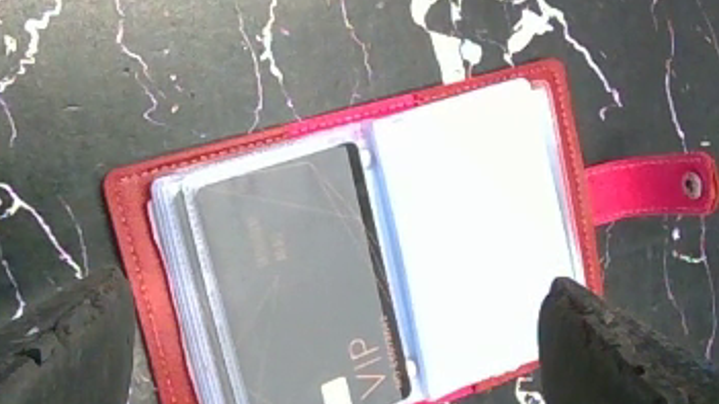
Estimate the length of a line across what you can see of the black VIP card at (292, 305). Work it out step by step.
Physical span: about 5.3 cm
Edges: (226, 324), (386, 280)
Span in the image = sqrt((386 - 226)^2 + (324 - 280)^2) = 166 px
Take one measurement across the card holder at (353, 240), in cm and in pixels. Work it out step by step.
Physical span: about 10.0 cm
Edges: (388, 99), (466, 392)
Span in the image = sqrt((466 - 388)^2 + (392 - 99)^2) = 303 px
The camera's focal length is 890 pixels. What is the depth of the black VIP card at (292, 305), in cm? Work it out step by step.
Depth = focal length * physical span / span in the image = 890 * 5.3 / 166 = 28.4 cm
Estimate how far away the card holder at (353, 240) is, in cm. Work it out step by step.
Depth = focal length * physical span / span in the image = 890 * 10.0 / 303 = 29.4 cm
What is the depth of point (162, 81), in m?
0.260
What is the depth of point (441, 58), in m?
0.293
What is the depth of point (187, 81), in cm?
26.3
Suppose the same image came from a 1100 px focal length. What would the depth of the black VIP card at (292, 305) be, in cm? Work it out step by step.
Depth = focal length * physical span / span in the image = 1100 * 5.3 / 166 = 35.1 cm
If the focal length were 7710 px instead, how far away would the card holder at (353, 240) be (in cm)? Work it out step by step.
Depth = focal length * physical span / span in the image = 7710 * 10.0 / 303 = 254.5 cm
